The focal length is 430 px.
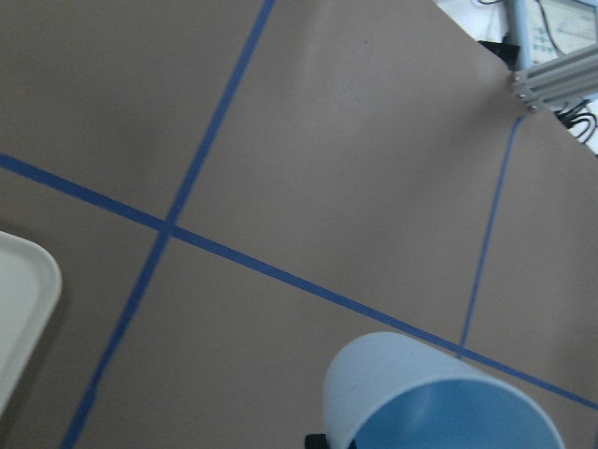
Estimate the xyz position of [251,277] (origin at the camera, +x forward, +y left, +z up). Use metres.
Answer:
(0.446, 0.049, -0.052)

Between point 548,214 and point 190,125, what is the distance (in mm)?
549

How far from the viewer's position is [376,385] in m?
0.148

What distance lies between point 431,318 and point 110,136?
0.429 m

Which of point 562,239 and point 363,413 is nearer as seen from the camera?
point 363,413

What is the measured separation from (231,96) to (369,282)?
0.266 m

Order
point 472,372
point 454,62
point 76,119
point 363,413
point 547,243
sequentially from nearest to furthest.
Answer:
1. point 363,413
2. point 472,372
3. point 76,119
4. point 454,62
5. point 547,243

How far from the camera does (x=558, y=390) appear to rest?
25.93 inches

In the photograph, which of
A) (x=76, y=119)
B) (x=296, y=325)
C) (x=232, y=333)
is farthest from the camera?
(x=296, y=325)

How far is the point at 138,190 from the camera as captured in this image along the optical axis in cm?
37.5

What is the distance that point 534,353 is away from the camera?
2.086ft

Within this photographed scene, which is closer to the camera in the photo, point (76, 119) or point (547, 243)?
point (76, 119)

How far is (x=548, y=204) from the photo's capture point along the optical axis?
2.172 ft

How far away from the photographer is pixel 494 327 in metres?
0.607

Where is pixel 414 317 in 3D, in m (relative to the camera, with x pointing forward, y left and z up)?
(0.550, -0.145, -0.115)

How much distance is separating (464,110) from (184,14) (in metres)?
0.388

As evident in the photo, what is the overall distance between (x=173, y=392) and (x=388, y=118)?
1.313ft

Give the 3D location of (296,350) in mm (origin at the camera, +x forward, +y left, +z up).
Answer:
(486, 3, -138)

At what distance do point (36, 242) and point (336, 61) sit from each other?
1.238ft

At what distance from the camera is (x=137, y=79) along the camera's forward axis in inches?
14.72

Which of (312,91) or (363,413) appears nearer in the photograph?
(363,413)

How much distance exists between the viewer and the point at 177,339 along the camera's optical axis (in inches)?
15.58

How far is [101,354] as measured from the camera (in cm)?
35.6
